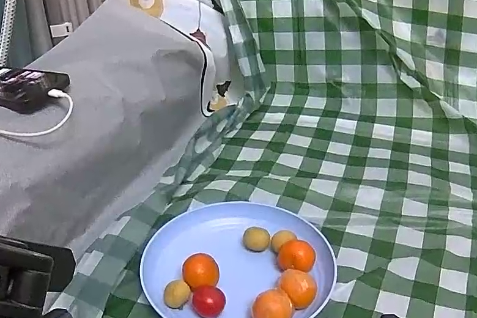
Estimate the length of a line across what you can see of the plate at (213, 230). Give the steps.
Real size ~ 19.6 cm
Edge pixels: (140, 273), (336, 273)
Size in pixels = 336 - 140 = 196 px
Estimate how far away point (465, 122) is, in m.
0.619
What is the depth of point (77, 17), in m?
1.060
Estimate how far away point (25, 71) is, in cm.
52.2
